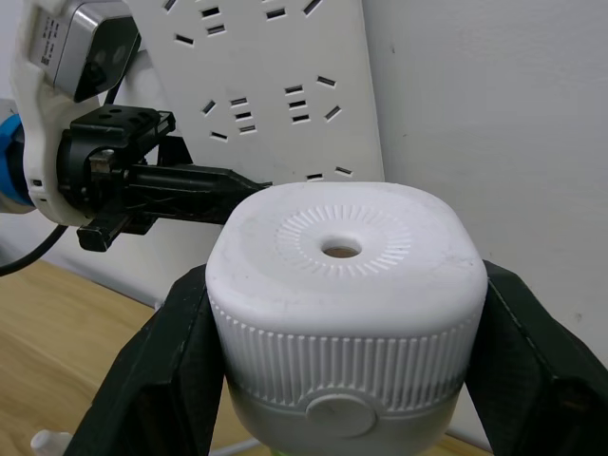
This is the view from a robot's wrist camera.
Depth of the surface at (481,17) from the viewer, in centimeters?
15

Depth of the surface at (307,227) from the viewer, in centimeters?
9

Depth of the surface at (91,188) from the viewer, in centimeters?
16

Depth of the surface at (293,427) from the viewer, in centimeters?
7

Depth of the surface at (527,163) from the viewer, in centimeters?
18

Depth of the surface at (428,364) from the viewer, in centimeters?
6

